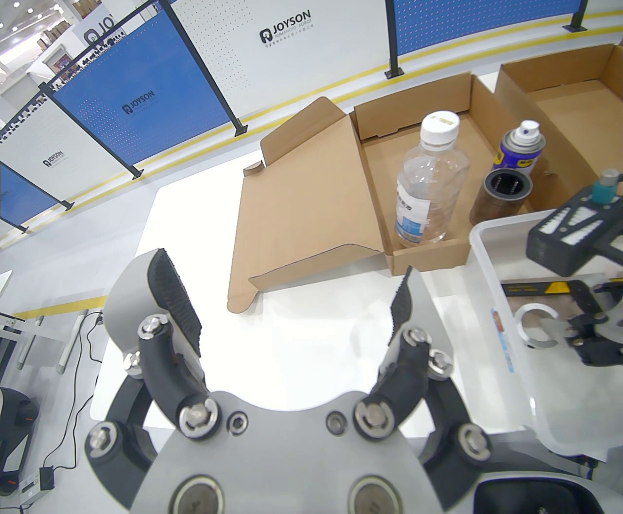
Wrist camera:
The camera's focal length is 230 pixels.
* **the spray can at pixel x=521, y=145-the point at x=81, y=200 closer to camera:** spray can at pixel x=521, y=145
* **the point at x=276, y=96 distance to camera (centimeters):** 214.4
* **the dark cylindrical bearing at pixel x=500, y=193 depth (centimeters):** 25.8
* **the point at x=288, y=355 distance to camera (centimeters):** 33.7
